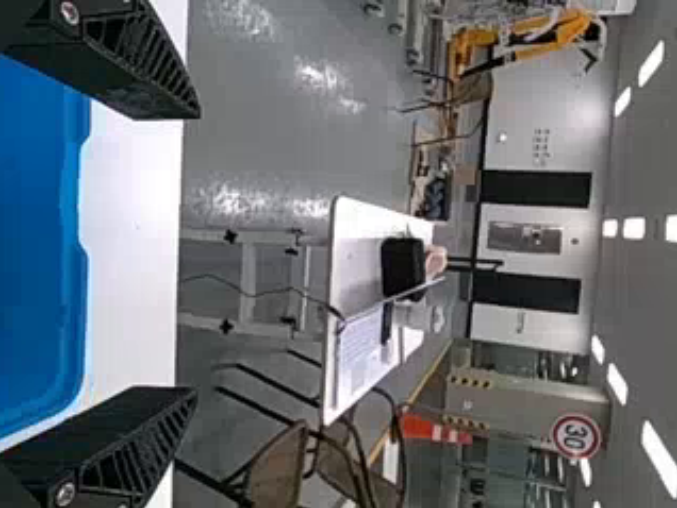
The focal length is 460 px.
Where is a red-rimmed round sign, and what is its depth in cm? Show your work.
Location: (575, 434)
Edges: (552, 436), (601, 436)
Apparent span = 601 - 552 = 49 px
Real span ≈ 44.7 cm
Distance = focal length · real span / apparent span = 460 · 44.7 / 49 = 419.6 cm
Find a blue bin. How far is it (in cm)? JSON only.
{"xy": [37, 111], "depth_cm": 32.6}
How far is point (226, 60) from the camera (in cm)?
180.7
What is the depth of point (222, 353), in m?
1.917
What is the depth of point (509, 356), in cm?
960.5
